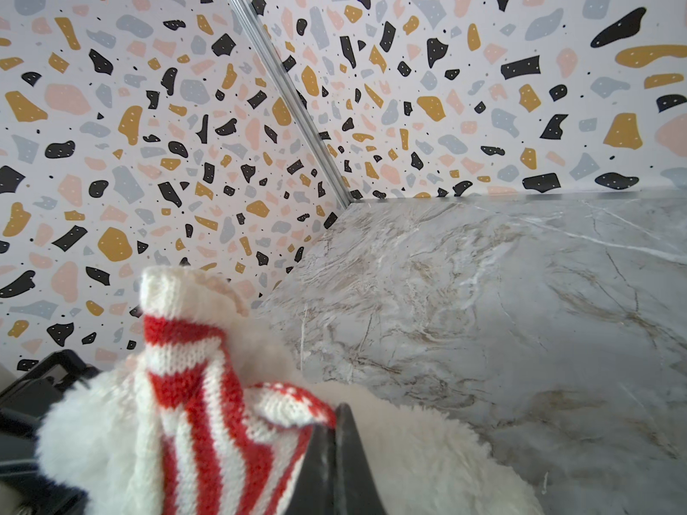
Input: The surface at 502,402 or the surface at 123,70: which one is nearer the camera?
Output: surface at 502,402
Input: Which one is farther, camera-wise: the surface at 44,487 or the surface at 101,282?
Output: surface at 101,282
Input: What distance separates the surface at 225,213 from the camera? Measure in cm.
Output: 72.3
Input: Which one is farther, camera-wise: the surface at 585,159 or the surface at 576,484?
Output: surface at 585,159
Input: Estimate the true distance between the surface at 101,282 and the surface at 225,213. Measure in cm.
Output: 28.9
